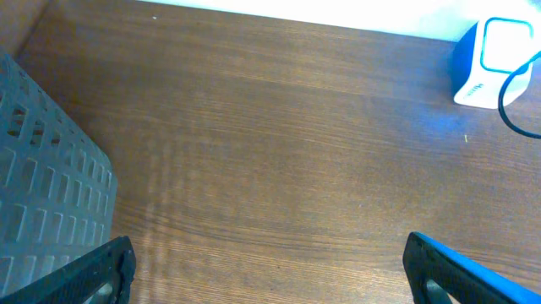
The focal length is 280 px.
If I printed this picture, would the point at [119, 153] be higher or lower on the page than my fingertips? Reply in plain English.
In the picture, the point at [119, 153] appears higher than the fingertips.
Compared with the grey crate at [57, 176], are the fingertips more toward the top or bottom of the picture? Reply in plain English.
The fingertips are nearer the bottom of the picture than the grey crate at [57, 176].
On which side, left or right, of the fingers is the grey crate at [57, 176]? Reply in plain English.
In the photo, the grey crate is found to the left of the gripper.
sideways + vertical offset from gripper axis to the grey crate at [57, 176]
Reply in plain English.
The sideways and vertical offset from the gripper's axis to the grey crate at [57, 176] is 8.2 inches left and 2.5 inches down.
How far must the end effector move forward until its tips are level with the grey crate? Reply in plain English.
Counting only the direction the gripper points, the grey crate is ahead of the jaw tips by 6.1 inches.
